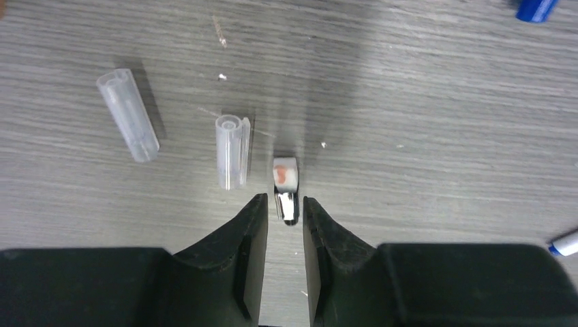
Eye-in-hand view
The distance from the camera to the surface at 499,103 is 0.122 m.
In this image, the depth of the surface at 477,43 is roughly 0.105 m.
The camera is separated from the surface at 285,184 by 0.147 m.
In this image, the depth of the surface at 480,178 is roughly 0.155 m.
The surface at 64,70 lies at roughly 0.117 m from the camera.
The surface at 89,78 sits 0.120 m from the camera.
